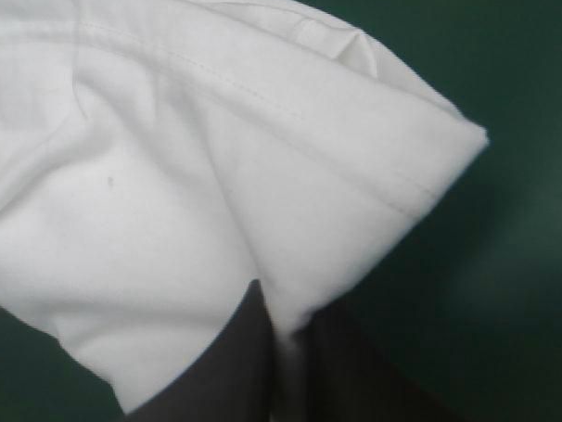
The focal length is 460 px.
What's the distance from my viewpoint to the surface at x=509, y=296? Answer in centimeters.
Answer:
~12.6cm.
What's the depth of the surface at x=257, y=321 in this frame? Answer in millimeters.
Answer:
~95mm.
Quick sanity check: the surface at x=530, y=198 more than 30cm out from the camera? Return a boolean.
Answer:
False
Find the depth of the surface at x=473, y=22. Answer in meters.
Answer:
~0.141m.
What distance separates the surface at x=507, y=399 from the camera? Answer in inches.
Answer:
~4.9in.
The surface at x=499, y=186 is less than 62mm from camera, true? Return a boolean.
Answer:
False
